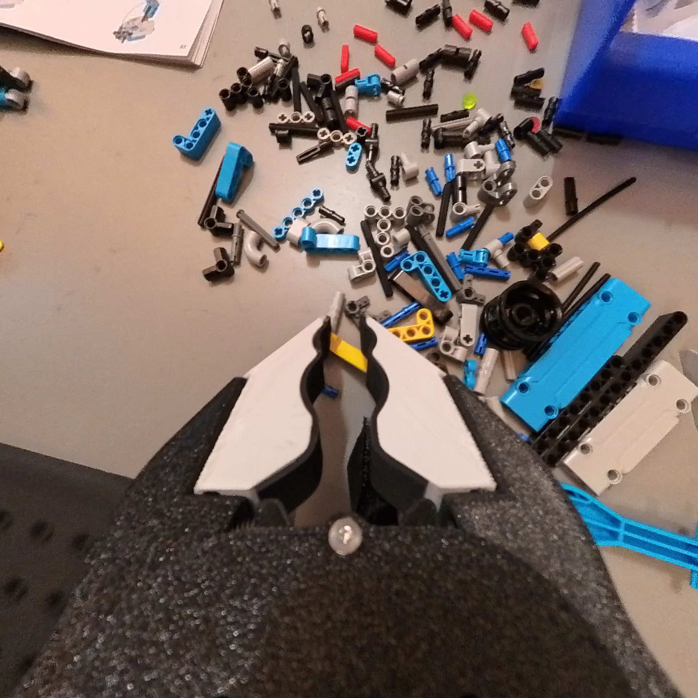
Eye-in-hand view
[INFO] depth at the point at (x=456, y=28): 18.3 centimetres
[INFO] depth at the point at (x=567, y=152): 17.0 centimetres
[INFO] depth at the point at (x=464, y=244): 16.4 centimetres
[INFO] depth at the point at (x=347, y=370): 16.2 centimetres
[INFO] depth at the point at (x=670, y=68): 11.9 centimetres
